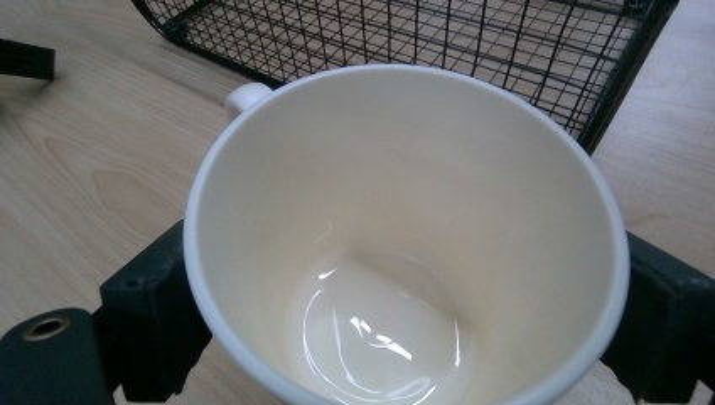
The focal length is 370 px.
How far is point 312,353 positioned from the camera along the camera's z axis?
0.371 ft

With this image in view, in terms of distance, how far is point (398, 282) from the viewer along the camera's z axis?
129mm

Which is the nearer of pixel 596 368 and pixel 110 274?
pixel 596 368

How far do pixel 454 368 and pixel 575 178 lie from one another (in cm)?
6.5

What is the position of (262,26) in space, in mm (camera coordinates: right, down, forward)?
(-77, -143, 298)

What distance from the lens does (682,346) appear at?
0.061m

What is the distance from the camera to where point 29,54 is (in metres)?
0.265

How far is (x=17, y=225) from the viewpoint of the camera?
21.1 centimetres

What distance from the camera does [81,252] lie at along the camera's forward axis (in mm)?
195

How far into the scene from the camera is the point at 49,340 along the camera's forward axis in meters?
0.055

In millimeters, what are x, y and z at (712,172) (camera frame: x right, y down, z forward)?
(173, -14, 178)

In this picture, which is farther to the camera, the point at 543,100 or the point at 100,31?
the point at 100,31

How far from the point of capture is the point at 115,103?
264 mm

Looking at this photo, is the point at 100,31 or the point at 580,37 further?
the point at 100,31

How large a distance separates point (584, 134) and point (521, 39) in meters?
0.144

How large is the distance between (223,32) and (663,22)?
29.2cm

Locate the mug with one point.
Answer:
(405,245)

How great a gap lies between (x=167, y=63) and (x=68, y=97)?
0.077 metres
